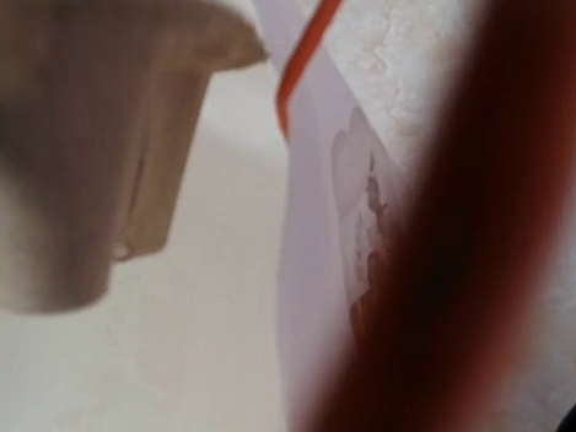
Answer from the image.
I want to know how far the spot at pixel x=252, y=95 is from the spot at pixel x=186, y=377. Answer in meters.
0.221 meters.

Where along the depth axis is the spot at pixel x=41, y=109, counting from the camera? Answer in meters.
0.074 meters.

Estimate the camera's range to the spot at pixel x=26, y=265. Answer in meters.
0.089 meters.

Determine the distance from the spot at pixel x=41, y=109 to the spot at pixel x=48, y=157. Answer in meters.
0.008 meters.

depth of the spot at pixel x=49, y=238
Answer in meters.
0.088 meters.

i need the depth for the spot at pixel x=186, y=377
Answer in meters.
0.378 meters.

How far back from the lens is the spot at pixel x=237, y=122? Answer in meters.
0.462 meters.

